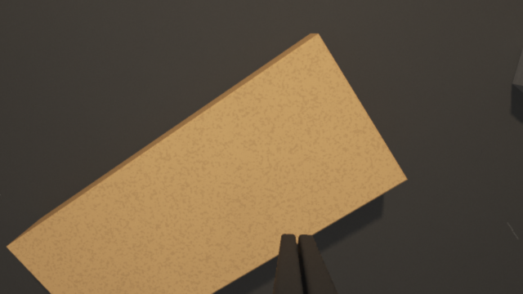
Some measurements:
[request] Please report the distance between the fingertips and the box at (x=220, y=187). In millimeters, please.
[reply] 46 mm.
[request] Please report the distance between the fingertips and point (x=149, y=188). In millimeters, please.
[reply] 67 mm.
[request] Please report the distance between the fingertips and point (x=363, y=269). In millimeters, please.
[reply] 91 mm.
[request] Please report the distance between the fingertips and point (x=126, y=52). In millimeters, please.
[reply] 110 mm.
